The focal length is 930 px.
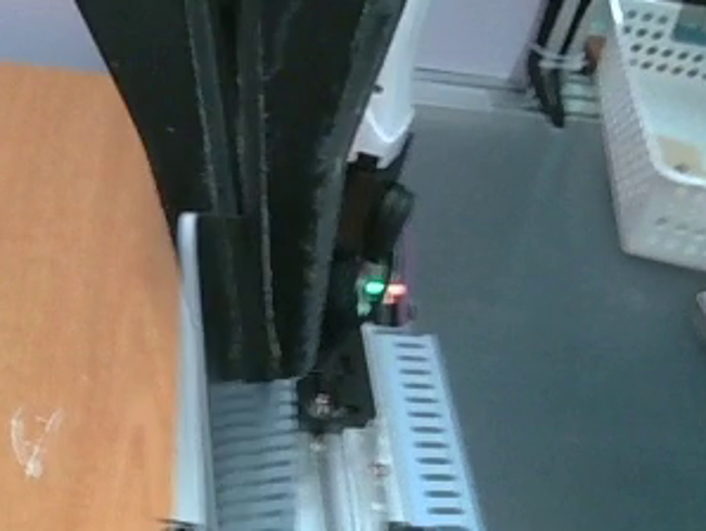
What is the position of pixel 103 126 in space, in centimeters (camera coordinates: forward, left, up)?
(70.1, 19.2, 10.7)

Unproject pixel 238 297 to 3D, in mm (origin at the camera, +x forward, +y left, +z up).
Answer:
(114, 14, -4)

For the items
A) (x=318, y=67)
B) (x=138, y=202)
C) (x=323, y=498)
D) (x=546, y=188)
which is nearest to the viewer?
(x=318, y=67)

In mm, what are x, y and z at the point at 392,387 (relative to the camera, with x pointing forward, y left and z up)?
(569, -23, -74)

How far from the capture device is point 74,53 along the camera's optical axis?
77.5 centimetres

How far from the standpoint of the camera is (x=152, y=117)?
0.351ft

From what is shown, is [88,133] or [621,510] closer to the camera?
[621,510]

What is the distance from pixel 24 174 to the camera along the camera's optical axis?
0.641 metres

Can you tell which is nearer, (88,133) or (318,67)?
(318,67)

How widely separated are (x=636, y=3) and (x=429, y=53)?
0.196m

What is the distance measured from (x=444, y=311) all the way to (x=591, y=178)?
0.233m

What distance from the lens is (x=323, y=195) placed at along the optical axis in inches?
4.41

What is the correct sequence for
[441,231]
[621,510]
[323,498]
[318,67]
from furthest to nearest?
[441,231] > [621,510] > [323,498] > [318,67]

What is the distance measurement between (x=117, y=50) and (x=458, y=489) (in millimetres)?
455

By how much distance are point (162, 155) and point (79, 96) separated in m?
0.655

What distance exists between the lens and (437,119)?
0.806m

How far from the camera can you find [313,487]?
0.507 metres

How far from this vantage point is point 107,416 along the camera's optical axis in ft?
1.677

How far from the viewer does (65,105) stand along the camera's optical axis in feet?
2.331

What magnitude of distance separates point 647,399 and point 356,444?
0.674 ft

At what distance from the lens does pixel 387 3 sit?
0.348 ft

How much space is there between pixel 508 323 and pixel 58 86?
395 mm

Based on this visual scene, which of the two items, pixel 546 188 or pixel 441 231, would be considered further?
pixel 546 188
